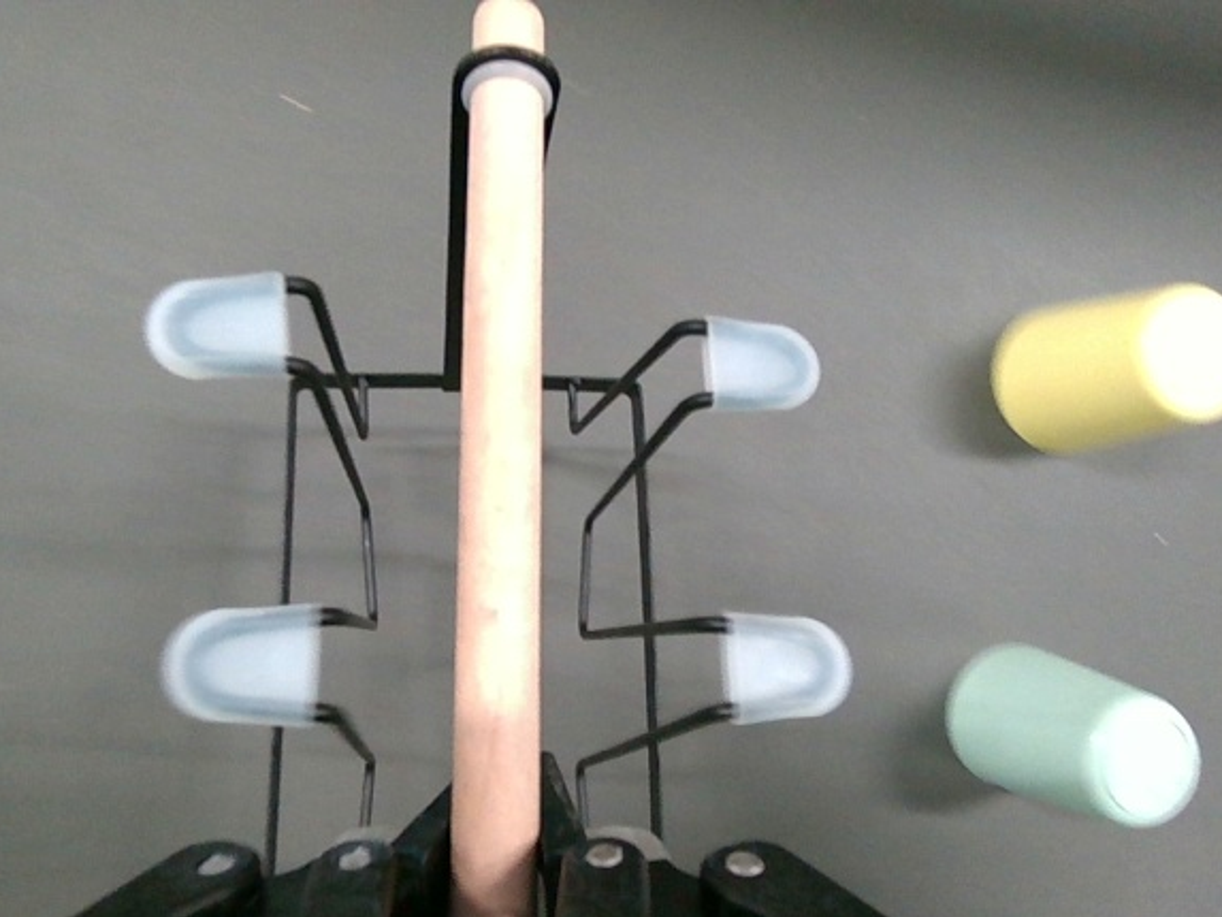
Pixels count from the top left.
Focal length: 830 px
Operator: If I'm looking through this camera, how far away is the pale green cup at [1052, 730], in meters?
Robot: roughly 0.340 meters
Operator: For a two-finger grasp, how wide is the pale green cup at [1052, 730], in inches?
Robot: roughly 2.4 inches
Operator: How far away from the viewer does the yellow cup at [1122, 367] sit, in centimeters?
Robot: roughly 36.1 centimeters
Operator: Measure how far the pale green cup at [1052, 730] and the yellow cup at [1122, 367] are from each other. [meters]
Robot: roughly 0.162 meters
